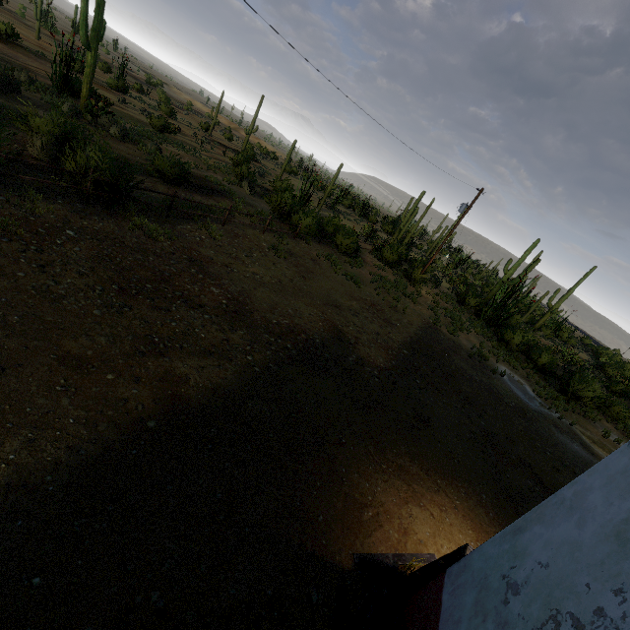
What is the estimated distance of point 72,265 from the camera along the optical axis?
257 inches

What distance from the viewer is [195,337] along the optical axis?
6.33 metres

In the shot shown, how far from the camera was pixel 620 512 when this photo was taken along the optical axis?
2.32m

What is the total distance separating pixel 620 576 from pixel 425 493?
13.9 feet

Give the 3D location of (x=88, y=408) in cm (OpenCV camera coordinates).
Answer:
(-295, 121, 410)

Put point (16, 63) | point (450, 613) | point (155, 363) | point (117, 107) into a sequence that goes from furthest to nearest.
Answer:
point (117, 107) → point (16, 63) → point (155, 363) → point (450, 613)

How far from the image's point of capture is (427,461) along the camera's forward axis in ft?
22.4

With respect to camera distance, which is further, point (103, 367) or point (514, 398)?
point (514, 398)

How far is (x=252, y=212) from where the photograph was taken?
17859 millimetres

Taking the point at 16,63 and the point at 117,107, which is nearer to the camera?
the point at 16,63

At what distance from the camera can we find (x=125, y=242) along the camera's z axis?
27.8 feet

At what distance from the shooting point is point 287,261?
1400 centimetres

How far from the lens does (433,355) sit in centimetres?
1339

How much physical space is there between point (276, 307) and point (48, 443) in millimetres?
6414

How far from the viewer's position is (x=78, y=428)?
383 centimetres

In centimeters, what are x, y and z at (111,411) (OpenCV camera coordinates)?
(-271, 129, 421)

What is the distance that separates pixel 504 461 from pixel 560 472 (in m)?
3.06

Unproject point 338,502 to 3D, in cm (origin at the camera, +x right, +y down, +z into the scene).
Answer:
(35, 286, 480)

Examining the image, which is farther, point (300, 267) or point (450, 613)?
point (300, 267)

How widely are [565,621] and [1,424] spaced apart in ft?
17.7

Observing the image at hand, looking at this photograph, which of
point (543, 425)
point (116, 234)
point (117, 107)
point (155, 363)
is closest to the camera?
point (155, 363)

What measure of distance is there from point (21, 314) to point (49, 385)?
1.60m

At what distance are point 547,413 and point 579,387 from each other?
4998 millimetres
